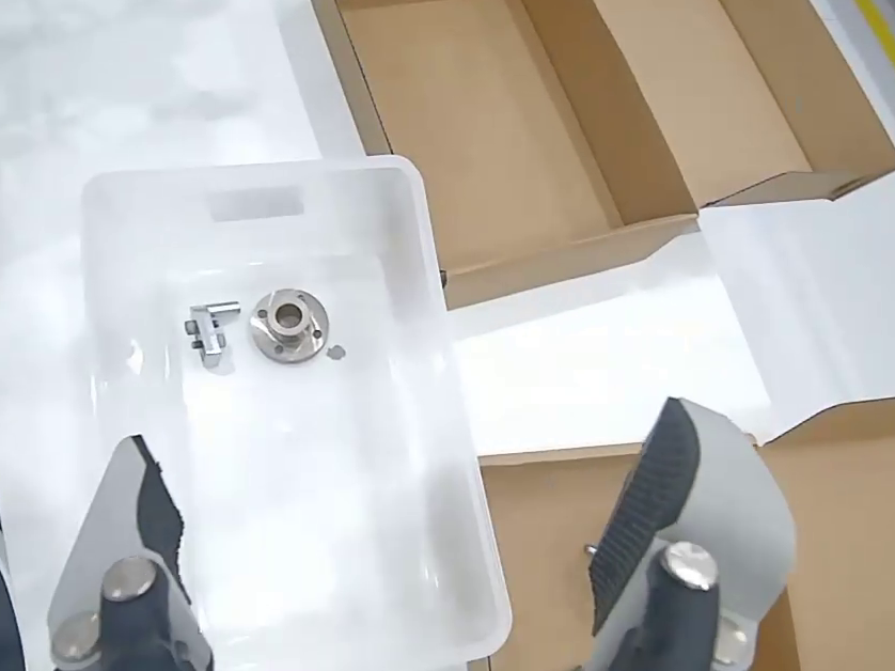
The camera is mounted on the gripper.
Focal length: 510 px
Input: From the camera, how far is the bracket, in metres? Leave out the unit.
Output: 0.360
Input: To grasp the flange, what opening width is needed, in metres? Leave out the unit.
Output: 0.055
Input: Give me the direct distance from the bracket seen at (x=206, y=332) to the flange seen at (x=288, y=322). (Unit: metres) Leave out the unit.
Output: 0.058
